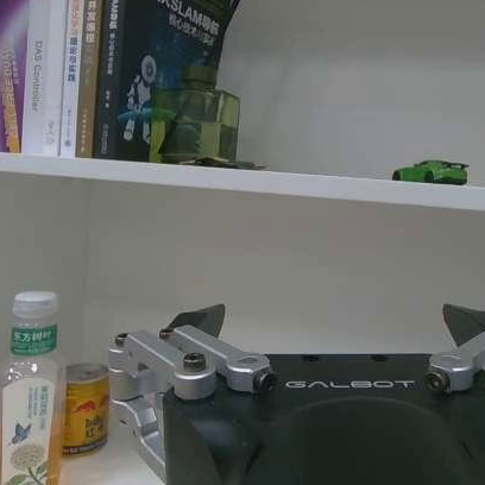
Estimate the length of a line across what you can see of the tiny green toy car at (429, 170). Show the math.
Real span ≈ 7.1 cm
Opposite edges: (396, 169), (467, 173)
Apparent span = √((467 - 396)² + (173 - 169)²) = 71 px
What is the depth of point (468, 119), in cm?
58.1
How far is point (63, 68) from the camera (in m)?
0.48
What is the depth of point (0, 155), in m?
0.45
